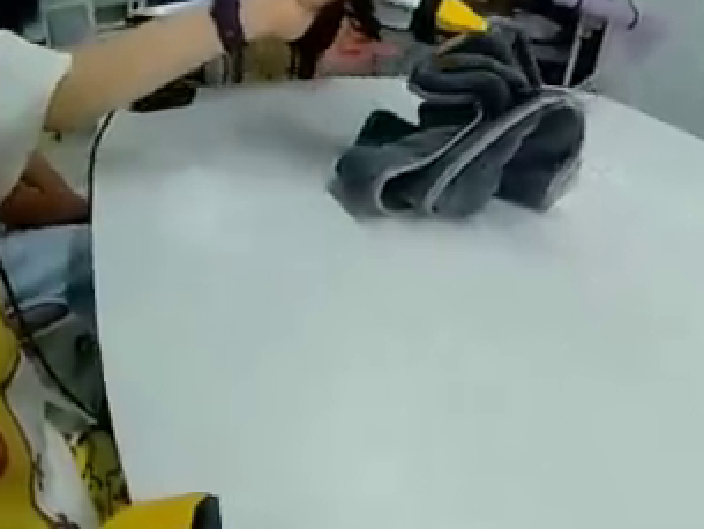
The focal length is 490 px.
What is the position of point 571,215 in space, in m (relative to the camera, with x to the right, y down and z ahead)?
(0.218, -0.050, 0.451)

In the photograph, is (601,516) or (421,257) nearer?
(601,516)

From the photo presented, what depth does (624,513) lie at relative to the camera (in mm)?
176

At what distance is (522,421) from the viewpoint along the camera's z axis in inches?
9.01

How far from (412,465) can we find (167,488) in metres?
0.112

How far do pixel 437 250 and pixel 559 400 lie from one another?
0.164 metres

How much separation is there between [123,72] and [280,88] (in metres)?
0.400

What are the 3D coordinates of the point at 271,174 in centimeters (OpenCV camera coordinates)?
(-8.2, -8.7, 47.3)

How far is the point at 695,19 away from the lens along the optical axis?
73.20 inches

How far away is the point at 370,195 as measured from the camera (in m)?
0.419

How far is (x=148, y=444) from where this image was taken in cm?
20.6

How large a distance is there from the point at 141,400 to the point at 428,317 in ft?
0.583

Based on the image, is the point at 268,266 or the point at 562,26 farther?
the point at 562,26

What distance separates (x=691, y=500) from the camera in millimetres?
177

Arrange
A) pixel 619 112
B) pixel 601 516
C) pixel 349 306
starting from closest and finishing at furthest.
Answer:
1. pixel 601 516
2. pixel 349 306
3. pixel 619 112

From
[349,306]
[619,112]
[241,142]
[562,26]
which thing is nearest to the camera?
[349,306]

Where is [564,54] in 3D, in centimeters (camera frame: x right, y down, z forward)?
(112.6, -119.8, 234.6)

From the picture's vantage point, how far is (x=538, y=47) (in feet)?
7.744

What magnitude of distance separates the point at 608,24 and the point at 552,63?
1.372ft

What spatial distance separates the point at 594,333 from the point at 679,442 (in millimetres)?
100

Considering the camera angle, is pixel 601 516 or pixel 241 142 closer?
pixel 601 516

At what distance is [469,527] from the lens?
0.178 metres

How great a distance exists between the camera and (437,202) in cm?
41.5
